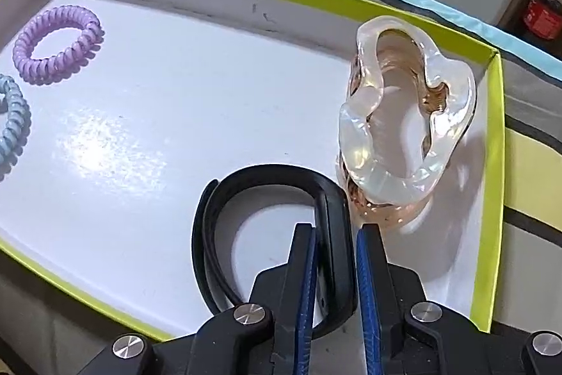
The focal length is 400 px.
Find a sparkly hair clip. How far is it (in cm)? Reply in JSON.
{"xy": [387, 198], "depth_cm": 11.9}
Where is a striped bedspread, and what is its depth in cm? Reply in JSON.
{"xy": [561, 183], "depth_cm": 17.6}
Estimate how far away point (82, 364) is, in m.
0.104
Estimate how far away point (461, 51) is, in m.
0.174
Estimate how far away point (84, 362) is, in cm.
10.4
